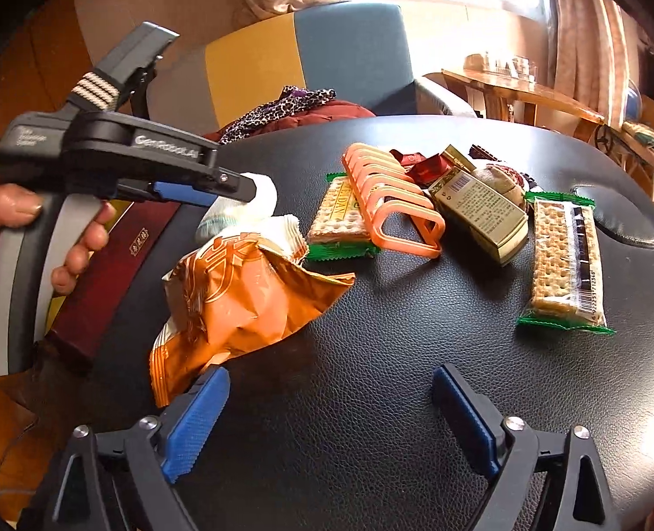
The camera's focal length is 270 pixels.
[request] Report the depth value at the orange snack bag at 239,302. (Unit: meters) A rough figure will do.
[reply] Maybe 0.11 meters.
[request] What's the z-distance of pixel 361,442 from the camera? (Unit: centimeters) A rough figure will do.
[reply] 10 centimeters, roughly.
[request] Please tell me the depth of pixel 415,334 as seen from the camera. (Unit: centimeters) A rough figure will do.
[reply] Depth: 13 centimeters.
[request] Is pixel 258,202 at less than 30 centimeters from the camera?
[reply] Yes
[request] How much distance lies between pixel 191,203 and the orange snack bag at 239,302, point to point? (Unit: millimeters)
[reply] Looks like 138 millimeters.
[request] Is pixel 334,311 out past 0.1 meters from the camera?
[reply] Yes
